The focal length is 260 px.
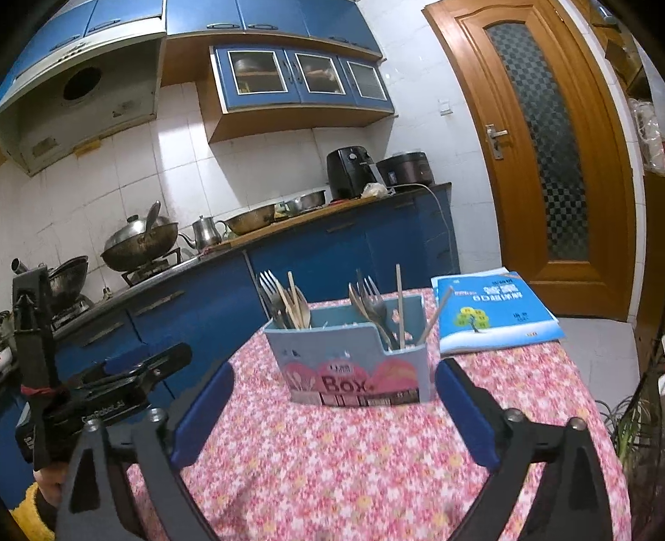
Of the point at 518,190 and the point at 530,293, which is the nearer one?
the point at 530,293

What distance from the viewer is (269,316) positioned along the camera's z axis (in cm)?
78.0

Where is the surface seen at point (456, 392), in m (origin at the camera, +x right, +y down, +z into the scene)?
(0.048, 0.046, 0.084)

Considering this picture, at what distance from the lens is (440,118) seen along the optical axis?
125.5cm

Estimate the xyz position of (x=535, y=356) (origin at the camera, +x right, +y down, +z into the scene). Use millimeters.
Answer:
(261, 104, 245)

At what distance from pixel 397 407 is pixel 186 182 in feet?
3.99

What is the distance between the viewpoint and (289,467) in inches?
8.26

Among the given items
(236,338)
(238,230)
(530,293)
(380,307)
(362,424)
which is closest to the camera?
(362,424)

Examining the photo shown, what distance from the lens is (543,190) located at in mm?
914

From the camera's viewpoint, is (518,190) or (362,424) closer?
(362,424)

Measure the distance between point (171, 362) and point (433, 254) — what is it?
4.389ft

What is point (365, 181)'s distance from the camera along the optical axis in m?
1.23

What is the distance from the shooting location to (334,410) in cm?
28.4

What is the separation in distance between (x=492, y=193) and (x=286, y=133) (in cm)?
119.7

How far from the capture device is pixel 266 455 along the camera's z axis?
232mm

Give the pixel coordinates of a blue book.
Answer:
[493, 311]

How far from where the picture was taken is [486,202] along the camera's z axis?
1.26 m

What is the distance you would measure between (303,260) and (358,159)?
0.68 m
